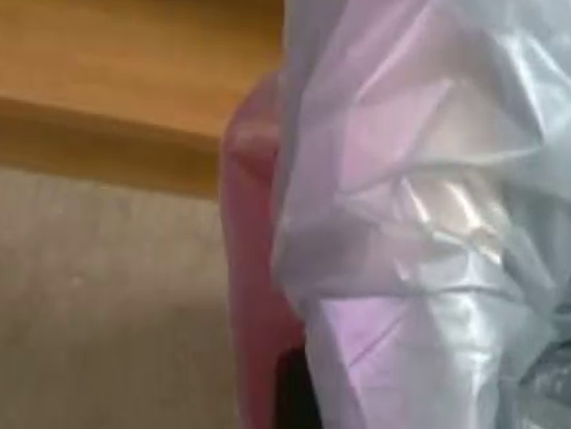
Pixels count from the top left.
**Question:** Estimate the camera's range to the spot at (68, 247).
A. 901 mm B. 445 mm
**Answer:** B

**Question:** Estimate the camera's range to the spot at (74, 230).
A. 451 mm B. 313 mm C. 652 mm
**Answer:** A

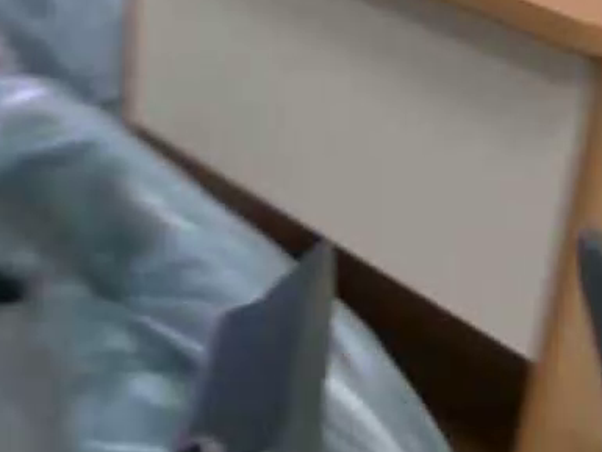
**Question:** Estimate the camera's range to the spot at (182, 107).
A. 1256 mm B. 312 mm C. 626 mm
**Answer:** C

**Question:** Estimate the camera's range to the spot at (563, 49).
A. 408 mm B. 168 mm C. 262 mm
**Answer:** A

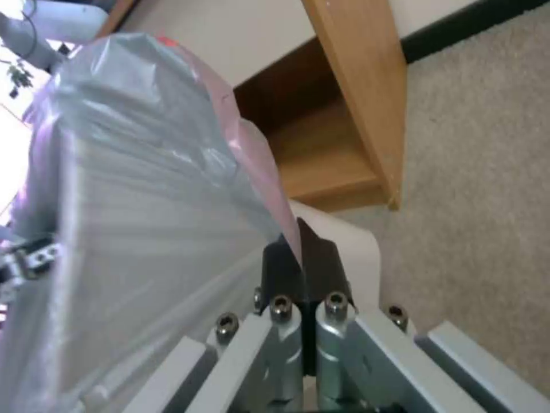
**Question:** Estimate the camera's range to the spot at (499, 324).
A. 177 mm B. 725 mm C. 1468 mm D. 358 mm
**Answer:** D

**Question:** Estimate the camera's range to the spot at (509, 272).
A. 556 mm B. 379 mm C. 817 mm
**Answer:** B

